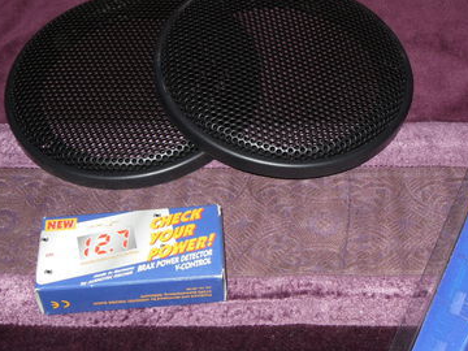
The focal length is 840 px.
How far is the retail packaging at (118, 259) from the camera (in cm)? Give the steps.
Edge pixels: (35, 268), (224, 252)
Real size ≈ 10.3 cm
Size in pixels = √((224 − 35)² + (268 − 252)²) = 190 px
Depth = focal length × real size / size in pixels = 840 × 10.3 / 190 = 45.5 cm
